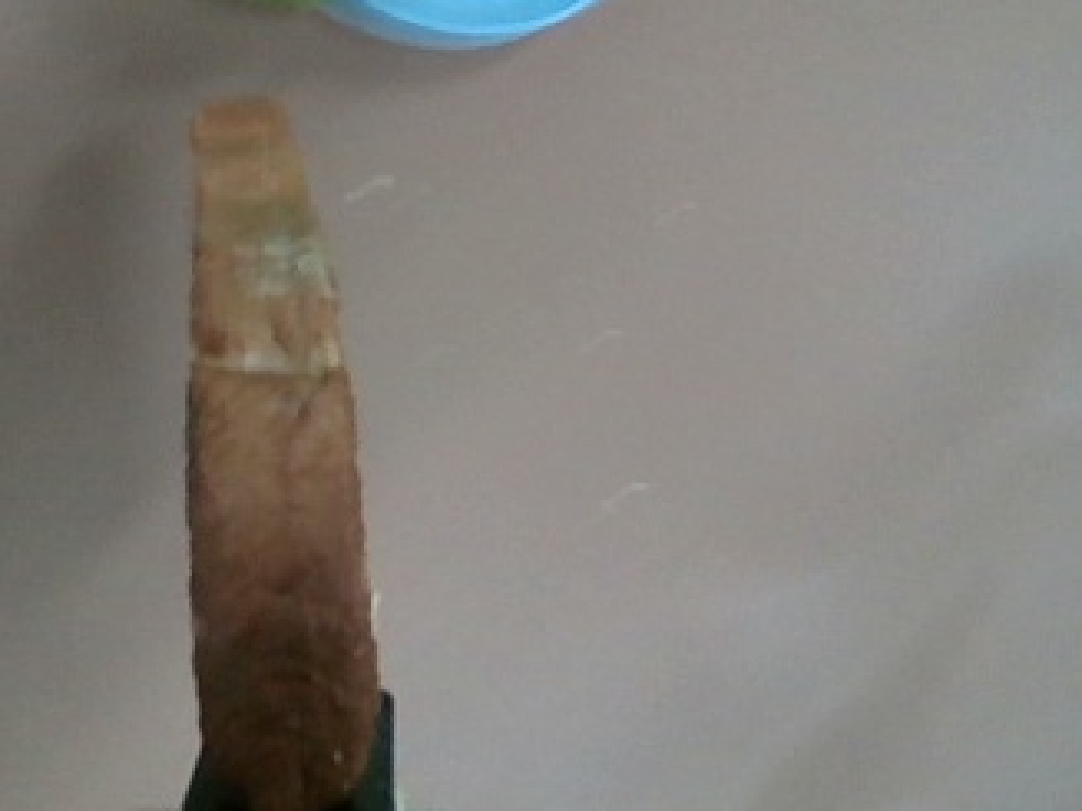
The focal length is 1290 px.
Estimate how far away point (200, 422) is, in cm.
12.3
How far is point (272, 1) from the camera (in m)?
0.442
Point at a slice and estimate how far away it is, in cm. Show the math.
Location: (286, 650)
Endpoints: (191, 485), (356, 472)
Apparent size = sqrt((356 - 191)**2 + (485 - 472)**2) = 166 px
True size ~ 1.5 cm
Depth = focal length * true size / apparent size = 1290 * 1.5 / 166 = 11.7 cm
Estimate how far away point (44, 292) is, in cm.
43.6
